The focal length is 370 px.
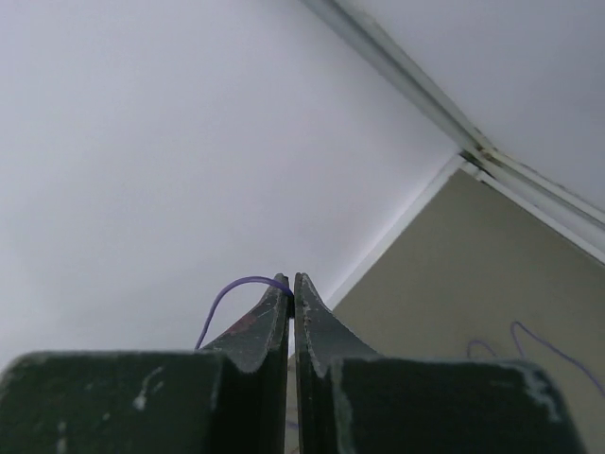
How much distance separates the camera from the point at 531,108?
32.5 cm

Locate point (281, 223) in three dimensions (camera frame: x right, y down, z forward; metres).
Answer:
(-0.033, -0.010, 0.584)

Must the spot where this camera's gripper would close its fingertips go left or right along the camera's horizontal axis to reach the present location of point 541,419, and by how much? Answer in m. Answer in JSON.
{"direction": "right", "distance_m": 0.023}

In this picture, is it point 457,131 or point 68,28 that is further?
point 457,131

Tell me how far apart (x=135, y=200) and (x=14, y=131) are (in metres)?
0.147

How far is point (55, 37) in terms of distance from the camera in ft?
1.210

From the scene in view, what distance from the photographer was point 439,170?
0.615m

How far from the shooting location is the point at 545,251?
0.435 metres

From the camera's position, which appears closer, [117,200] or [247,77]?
[247,77]

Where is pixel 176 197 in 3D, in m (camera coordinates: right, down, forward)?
(-0.172, -0.045, 0.506)

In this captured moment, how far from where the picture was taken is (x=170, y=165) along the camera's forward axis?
47.9cm

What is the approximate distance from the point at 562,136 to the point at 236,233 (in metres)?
0.421

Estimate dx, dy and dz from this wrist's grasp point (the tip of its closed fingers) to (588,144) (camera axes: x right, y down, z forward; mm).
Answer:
(243, -92, 157)

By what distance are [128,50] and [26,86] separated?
11.1 cm

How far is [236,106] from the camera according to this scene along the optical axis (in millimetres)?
462

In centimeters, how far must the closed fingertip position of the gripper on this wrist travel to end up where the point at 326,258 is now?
50.9

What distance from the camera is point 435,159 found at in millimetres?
603

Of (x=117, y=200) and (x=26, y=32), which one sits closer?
(x=26, y=32)

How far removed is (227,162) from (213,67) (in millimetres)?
121

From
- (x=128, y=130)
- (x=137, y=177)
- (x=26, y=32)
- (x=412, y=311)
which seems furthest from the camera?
(x=412, y=311)

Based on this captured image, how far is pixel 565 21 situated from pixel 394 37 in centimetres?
24.5

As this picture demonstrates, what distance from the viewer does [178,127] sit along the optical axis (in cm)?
45.4

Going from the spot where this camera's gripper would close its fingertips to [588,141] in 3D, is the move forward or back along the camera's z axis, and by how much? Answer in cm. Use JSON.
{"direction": "forward", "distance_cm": 15.2}

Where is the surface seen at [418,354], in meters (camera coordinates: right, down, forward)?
(0.161, 0.172, 0.513)

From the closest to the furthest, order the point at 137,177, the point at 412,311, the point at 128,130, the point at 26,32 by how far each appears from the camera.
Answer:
the point at 26,32 → the point at 128,130 → the point at 137,177 → the point at 412,311

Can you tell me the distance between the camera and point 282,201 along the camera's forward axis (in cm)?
56.2

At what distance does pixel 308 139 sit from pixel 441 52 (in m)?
0.208
